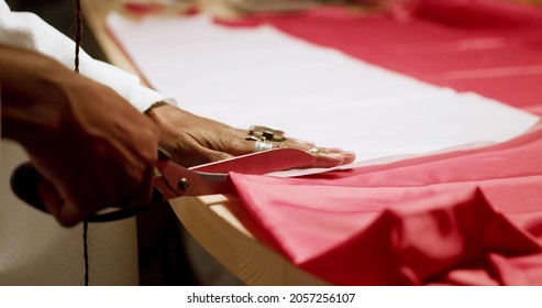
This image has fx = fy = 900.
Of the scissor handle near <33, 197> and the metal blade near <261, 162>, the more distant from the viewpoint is the metal blade.
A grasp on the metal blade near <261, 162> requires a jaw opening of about 1.7 cm.
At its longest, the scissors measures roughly 21.3 cm.
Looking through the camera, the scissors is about 62.8 cm away.
